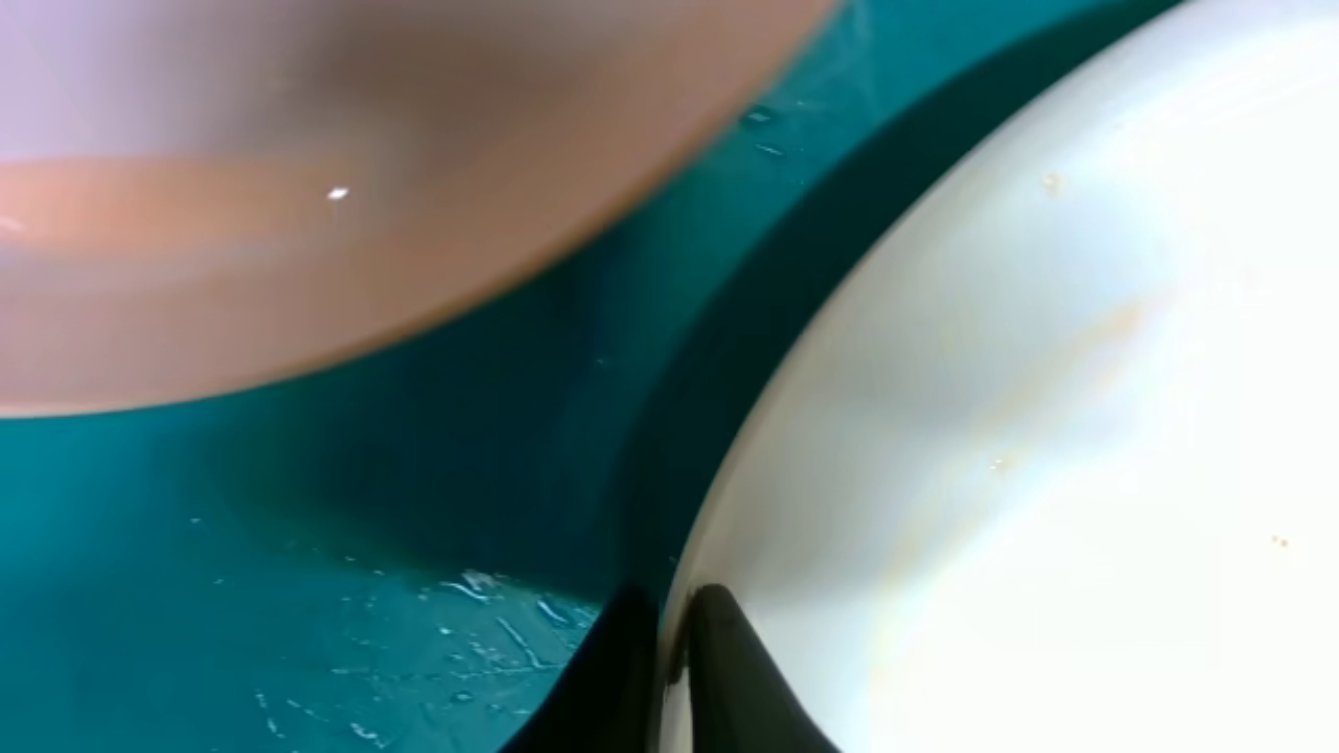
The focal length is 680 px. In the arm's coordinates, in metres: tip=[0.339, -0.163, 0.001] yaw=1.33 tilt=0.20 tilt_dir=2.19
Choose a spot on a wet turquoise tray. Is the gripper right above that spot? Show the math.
Wet turquoise tray: pixel (258, 534)
Spot straight below the gripper: (664, 611)
Error right in the picture ~ -0.055 m
Error up in the picture ~ 0.013 m
Picture right, in the arm's axes = (cos(yaw), sin(yaw)) = (cos(1.33), sin(1.33)) = (0.238, 0.971)
Picture up, in the arm's axes = (-sin(yaw), cos(yaw)) = (-0.971, 0.238)
Move = error right * picture right + error up * picture up = -0.055 * (0.238, 0.971) + 0.013 * (-0.971, 0.238) = (-0.026, -0.050) m
Goal = tip + move = (0.339, -0.163) + (-0.026, -0.050) = (0.313, -0.213) m
Length of the move = sqrt((-0.026)**2 + (-0.050)**2) = 0.056 m
Lined up (within 0.02 m)? 0.056 >= 0.02, so no
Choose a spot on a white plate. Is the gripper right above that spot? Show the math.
White plate: pixel (1015, 534)
Spot straight below the gripper: (664, 611)
Error right in the picture ~ 0.055 m
Error up in the picture ~ 0.007 m
Picture right, in the arm's axes = (cos(yaw), sin(yaw)) = (cos(1.33), sin(1.33)) = (0.238, 0.971)
Picture up, in the arm's axes = (-sin(yaw), cos(yaw)) = (-0.971, 0.238)
Move = error right * picture right + error up * picture up = 0.055 * (0.238, 0.971) + 0.007 * (-0.971, 0.238) = (0.006, 0.055) m
Goal = tip + move = (0.339, -0.163) + (0.006, 0.055) = (0.345, -0.108) m
Length of the move = sqrt(0.006**2 + 0.055**2) = 0.055 m
Lined up (within 0.02 m)? 0.055 >= 0.02, so no
